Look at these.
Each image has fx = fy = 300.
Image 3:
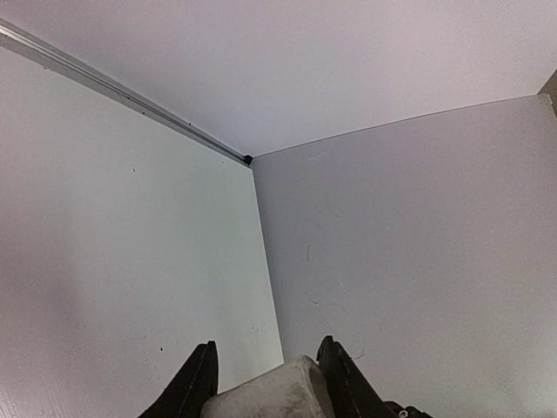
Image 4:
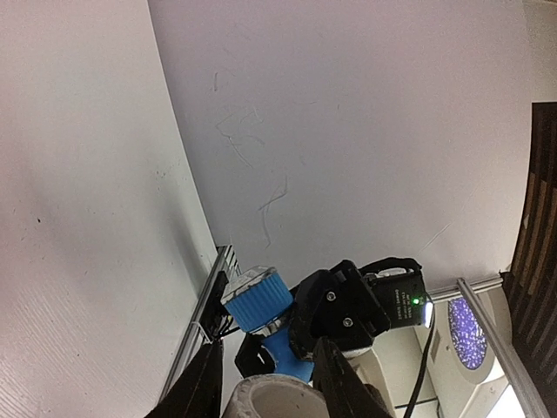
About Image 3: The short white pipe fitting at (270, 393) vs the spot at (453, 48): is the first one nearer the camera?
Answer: yes
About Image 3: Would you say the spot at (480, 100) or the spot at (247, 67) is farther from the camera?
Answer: the spot at (480, 100)
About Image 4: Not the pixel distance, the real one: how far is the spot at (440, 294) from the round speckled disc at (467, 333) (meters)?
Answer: 2.81m
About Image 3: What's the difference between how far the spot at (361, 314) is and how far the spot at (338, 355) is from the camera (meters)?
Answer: 0.65m
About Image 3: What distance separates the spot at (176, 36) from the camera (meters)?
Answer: 0.34m
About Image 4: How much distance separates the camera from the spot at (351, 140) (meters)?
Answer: 0.69m
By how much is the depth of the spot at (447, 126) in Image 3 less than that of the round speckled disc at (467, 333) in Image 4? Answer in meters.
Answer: 1.99m
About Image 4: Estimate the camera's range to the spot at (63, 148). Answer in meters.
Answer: 0.31m
